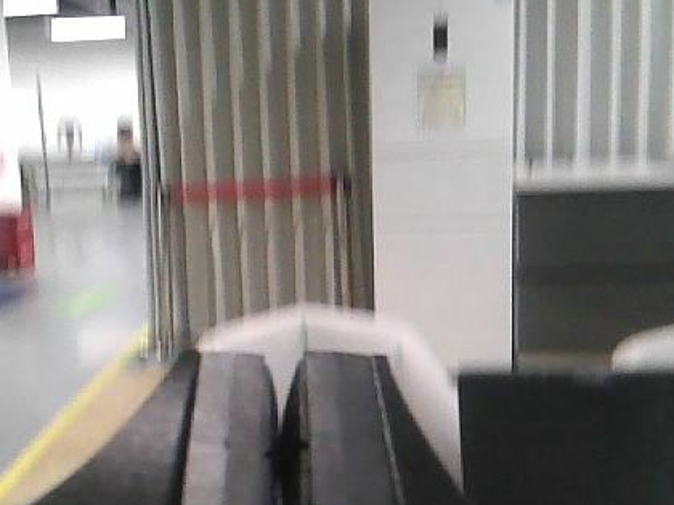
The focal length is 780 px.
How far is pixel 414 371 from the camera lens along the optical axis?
4.034 ft

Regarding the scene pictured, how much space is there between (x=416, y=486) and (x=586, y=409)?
2.732 ft

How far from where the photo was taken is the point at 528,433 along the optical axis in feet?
2.846

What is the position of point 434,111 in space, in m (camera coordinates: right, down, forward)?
(0.411, -0.601, 3.372)

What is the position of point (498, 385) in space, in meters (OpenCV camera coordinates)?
(0.172, 0.143, 0.866)

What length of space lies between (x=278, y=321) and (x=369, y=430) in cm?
120.8

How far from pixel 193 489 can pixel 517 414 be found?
82.4cm

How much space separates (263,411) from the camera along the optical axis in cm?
10.1

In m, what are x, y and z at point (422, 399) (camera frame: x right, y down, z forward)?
(0.128, 0.222, 1.205)

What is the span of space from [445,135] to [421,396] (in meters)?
2.318

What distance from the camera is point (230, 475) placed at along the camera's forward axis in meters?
0.086

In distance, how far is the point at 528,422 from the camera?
86.7 cm

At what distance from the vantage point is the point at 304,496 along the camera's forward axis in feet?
0.274

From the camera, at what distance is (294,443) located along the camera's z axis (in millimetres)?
95

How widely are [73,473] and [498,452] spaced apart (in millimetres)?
834

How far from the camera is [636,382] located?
2.844 feet

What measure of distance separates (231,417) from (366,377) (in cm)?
2.1

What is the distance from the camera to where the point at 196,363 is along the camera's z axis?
108mm
